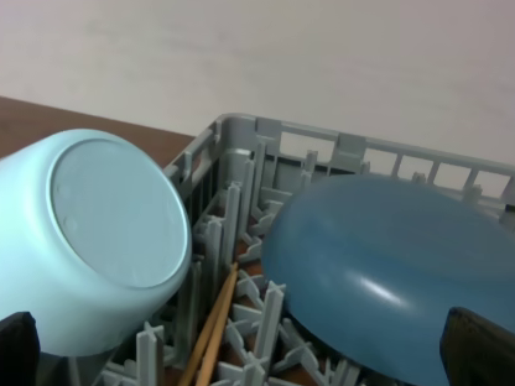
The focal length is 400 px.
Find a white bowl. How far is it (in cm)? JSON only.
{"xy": [72, 241], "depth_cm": 16.8}
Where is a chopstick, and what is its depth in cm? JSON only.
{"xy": [225, 293], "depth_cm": 32.2}
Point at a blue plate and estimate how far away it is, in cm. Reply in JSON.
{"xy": [385, 254], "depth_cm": 23.7}
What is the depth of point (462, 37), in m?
0.49
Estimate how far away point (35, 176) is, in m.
0.17
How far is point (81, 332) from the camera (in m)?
0.18
